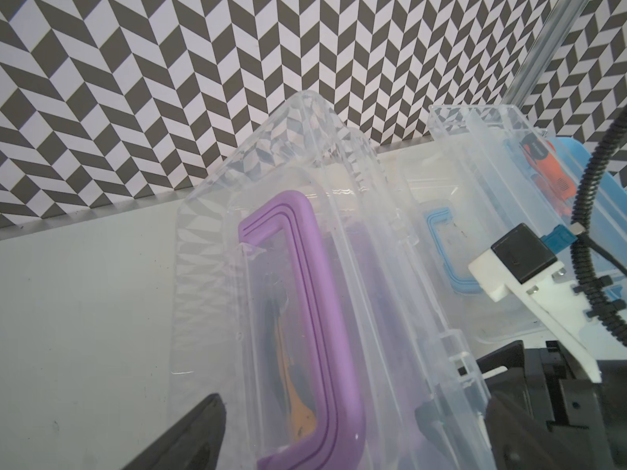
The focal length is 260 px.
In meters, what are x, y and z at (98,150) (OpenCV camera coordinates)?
(-0.260, -0.096, 0.349)

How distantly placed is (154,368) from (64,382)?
77 millimetres

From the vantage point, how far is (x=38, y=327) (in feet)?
0.966

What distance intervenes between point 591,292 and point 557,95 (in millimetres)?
593

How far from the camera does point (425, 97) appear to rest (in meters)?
0.482

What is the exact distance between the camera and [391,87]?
1.451 ft

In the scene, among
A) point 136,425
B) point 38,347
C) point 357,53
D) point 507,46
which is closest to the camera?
point 136,425

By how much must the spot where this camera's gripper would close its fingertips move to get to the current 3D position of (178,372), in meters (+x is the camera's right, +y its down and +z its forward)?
(-0.141, 0.074, 0.175)

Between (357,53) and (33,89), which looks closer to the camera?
(33,89)

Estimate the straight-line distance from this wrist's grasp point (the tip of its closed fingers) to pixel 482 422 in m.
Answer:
0.083

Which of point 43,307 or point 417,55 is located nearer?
point 43,307

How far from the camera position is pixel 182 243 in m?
0.368

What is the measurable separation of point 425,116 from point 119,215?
0.543 metres

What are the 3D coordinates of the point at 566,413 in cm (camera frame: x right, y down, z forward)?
(12.7, 8.4, 11.8)

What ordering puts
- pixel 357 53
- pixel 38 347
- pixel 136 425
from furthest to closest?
pixel 357 53 > pixel 38 347 > pixel 136 425

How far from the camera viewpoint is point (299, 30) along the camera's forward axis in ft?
1.101

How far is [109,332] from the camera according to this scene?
0.960 feet

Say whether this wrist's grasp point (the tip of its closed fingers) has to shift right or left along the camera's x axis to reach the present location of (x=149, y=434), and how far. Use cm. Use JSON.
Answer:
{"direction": "left", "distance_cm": 15.4}

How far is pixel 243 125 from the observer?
0.392 m

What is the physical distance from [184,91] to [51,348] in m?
0.293

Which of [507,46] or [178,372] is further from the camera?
[507,46]

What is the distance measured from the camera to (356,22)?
354 millimetres

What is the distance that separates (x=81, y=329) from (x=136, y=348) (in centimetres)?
6.4

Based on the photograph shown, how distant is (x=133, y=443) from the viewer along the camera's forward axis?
23.7 centimetres

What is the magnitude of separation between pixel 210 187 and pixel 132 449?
295 millimetres

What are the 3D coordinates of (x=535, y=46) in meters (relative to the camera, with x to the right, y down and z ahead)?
(0.442, -0.353, 0.500)

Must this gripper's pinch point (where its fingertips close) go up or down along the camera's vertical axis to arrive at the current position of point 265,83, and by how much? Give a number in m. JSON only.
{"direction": "up", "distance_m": 0.242}
